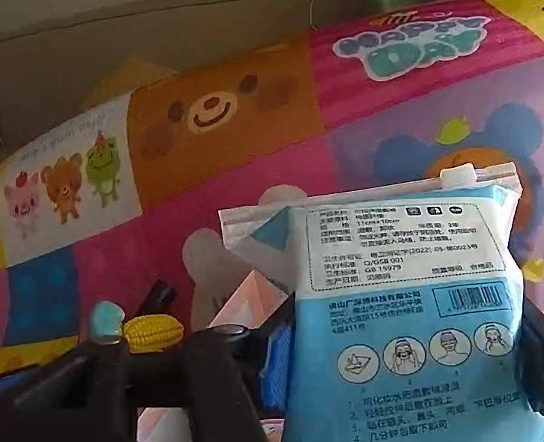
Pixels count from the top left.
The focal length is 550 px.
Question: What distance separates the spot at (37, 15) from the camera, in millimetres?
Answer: 1389

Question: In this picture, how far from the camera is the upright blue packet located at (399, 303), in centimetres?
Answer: 11.6

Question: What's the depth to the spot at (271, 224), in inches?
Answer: 5.8

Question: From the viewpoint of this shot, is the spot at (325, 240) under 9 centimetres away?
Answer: nope

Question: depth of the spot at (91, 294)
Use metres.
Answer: 0.531

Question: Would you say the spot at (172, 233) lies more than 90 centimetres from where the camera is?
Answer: nope

